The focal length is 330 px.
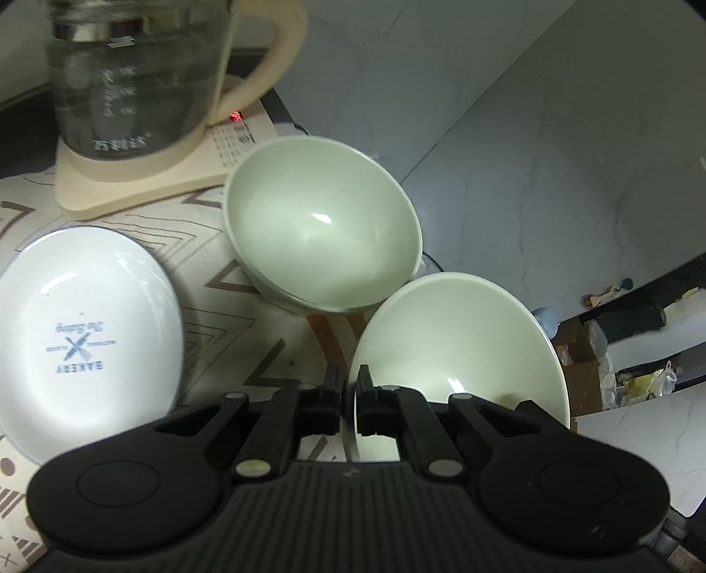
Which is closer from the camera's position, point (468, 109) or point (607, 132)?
point (607, 132)

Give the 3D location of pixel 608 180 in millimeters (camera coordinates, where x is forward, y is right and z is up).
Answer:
(497, 539, 236)

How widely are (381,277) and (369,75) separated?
0.40m

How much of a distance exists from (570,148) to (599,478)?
743mm

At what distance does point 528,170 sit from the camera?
646mm

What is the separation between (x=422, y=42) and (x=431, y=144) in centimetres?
40.5

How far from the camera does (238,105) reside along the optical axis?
25.2 centimetres

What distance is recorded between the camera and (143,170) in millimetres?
209

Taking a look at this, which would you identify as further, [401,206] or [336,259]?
[336,259]

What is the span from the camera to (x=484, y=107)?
2.179ft

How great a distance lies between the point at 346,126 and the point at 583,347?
3.626 ft

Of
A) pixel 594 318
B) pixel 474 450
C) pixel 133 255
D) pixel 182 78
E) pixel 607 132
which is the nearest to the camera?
pixel 474 450

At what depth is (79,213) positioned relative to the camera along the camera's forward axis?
189mm

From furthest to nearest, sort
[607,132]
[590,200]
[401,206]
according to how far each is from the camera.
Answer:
[590,200]
[607,132]
[401,206]

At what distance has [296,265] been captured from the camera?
0.28 meters

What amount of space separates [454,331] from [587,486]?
0.16 metres

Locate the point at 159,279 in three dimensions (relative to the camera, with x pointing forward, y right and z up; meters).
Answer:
(0.196, -0.128, 0.009)

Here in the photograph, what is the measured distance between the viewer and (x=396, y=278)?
0.24 metres

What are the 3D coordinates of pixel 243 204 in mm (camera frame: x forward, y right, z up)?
(228, -78, 65)

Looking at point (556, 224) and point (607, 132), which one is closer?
point (607, 132)

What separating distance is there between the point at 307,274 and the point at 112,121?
199mm

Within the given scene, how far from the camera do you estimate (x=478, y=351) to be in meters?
0.20

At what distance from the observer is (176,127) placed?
197 mm
